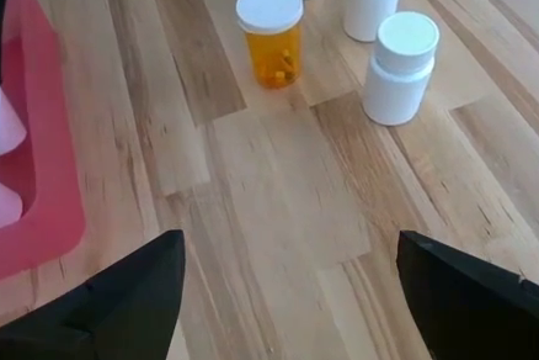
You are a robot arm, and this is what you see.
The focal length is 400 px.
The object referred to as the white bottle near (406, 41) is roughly 7.5 cm long.
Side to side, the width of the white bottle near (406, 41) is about 3.7 cm.
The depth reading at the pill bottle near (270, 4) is 26.7 cm.
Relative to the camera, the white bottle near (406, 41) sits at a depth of 23.4 cm.
